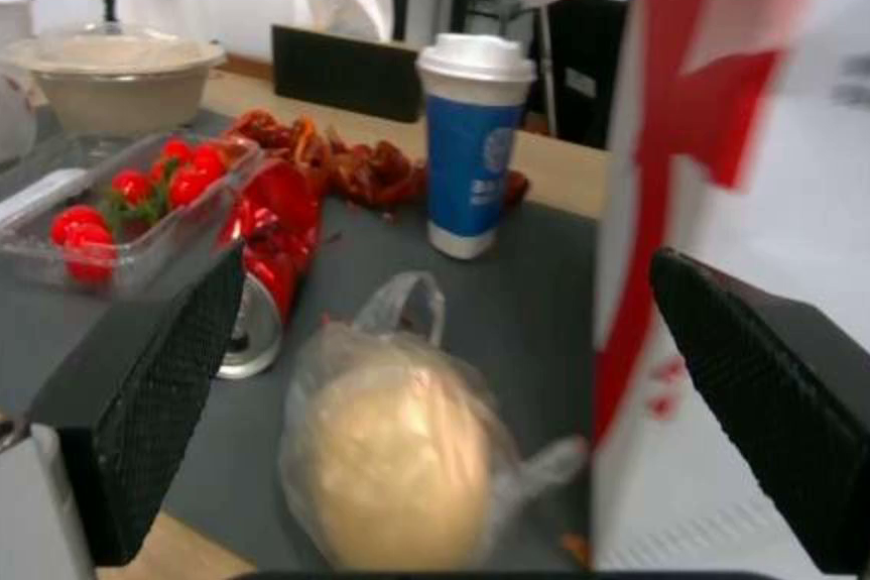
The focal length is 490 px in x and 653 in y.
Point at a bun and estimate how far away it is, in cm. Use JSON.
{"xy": [397, 457], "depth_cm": 17.7}
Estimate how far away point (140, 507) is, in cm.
7.8
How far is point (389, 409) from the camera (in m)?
0.18
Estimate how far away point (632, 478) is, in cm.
17.6
